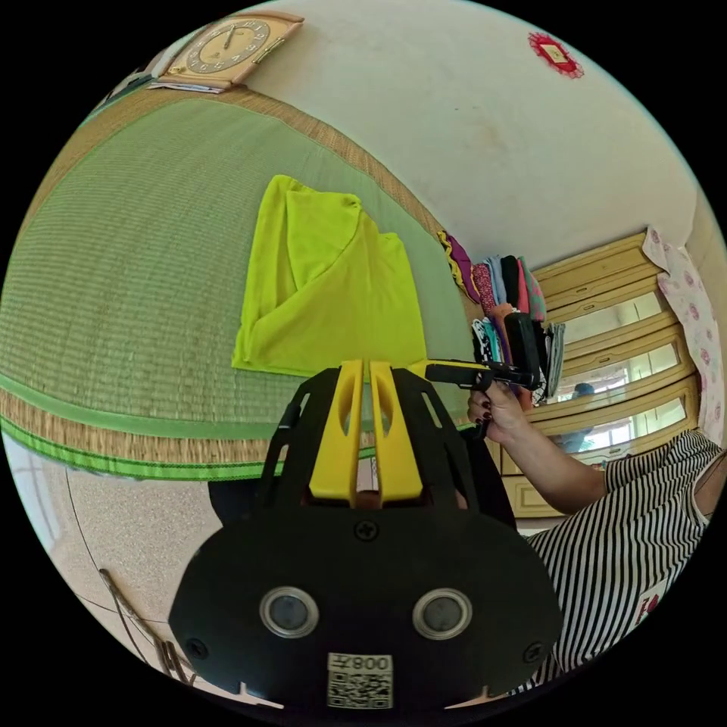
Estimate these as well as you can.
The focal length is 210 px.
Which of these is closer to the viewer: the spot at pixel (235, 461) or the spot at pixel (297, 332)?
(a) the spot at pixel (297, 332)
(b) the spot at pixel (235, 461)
(b) the spot at pixel (235, 461)

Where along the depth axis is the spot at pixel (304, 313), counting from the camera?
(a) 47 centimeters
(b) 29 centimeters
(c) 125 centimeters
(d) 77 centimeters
(b) 29 centimeters

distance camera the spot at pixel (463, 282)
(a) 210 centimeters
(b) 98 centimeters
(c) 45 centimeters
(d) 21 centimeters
(b) 98 centimeters

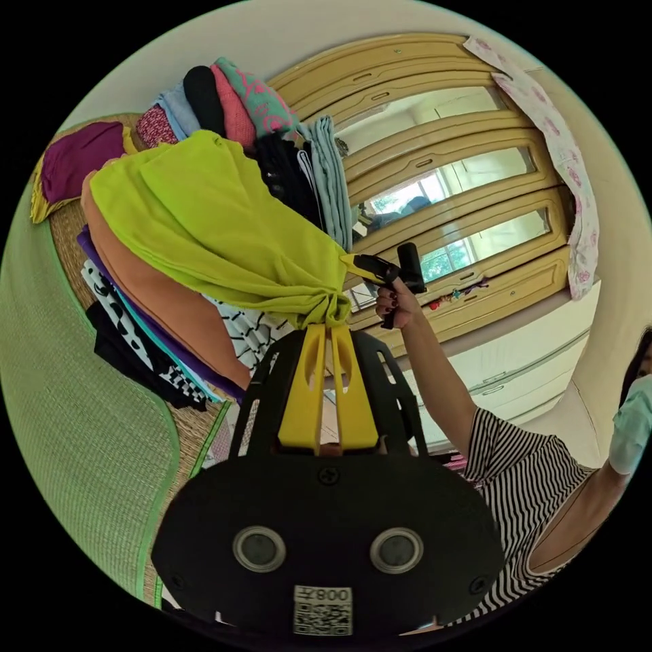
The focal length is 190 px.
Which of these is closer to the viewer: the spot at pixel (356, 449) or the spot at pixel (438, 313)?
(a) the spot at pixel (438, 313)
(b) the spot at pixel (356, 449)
(b) the spot at pixel (356, 449)

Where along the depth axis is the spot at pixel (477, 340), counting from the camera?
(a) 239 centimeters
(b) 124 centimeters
(b) 124 centimeters

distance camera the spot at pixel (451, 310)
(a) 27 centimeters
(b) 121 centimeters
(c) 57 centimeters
(b) 121 centimeters

